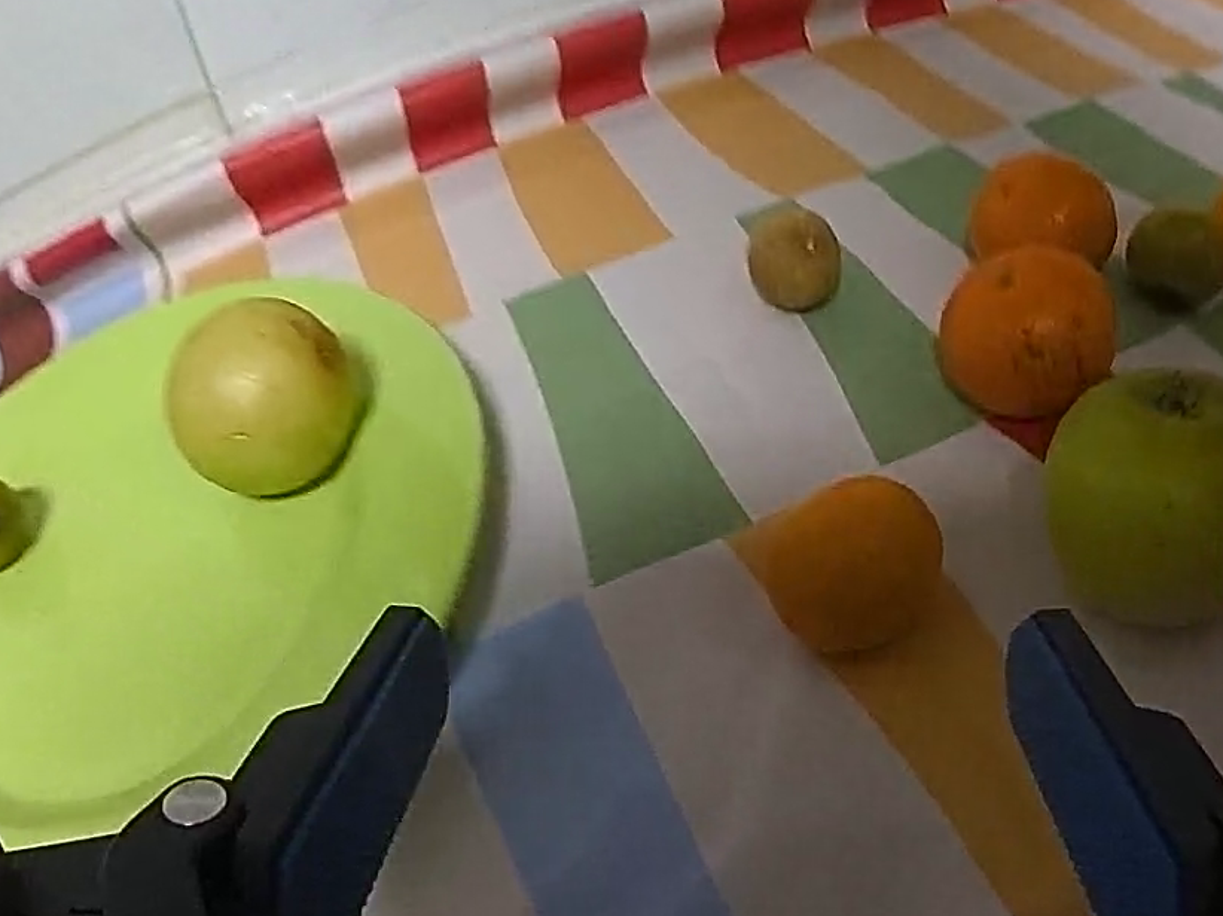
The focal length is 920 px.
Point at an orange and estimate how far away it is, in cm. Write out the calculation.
Location: (1030, 320)
Edge pixels: (1026, 247), (1026, 418)
Size in pixels = 418 − 247 = 171 px
True size ≈ 3.9 cm
Depth = focal length × true size / size in pixels = 920 × 3.9 / 171 = 21.0 cm
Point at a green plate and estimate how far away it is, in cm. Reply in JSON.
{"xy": [37, 696], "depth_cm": 17.0}
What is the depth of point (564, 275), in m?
0.279
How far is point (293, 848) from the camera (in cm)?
6.8
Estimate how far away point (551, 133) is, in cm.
35.6
